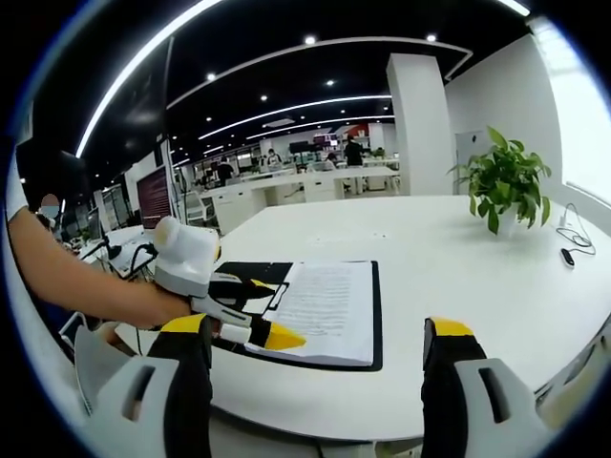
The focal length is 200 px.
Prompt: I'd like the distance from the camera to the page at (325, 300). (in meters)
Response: 0.394

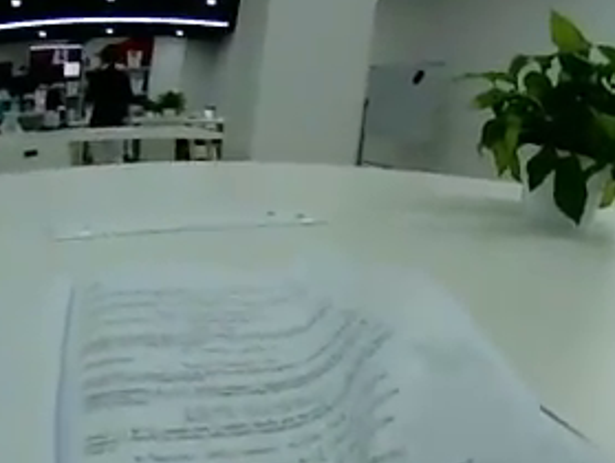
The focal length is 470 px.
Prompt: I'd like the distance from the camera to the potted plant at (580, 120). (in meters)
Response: 0.609

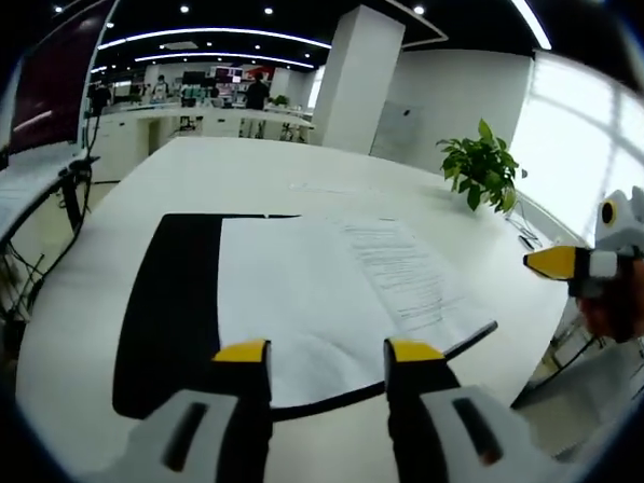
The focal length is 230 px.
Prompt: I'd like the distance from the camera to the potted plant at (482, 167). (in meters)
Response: 0.671

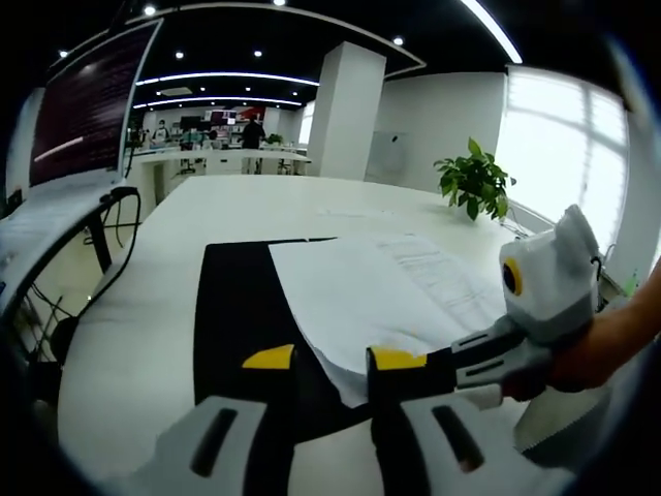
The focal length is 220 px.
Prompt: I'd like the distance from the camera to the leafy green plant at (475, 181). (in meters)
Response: 0.757

